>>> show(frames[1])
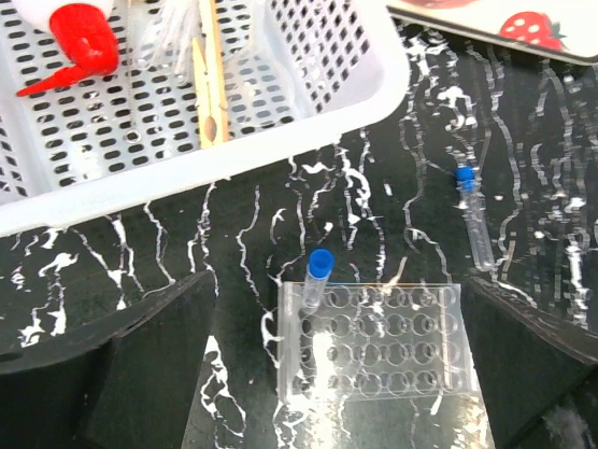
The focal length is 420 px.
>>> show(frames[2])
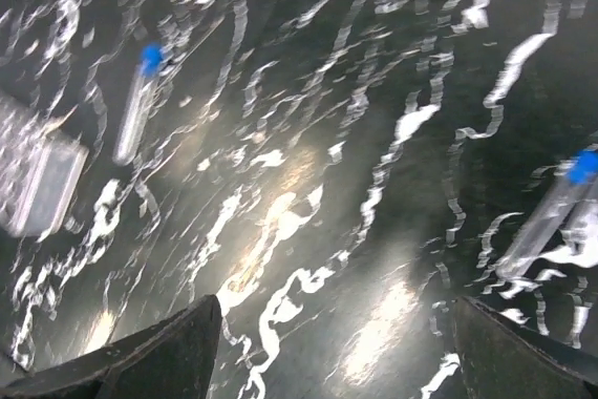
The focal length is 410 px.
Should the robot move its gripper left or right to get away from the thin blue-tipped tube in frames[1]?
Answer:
left
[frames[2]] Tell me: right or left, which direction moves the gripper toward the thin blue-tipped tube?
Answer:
left
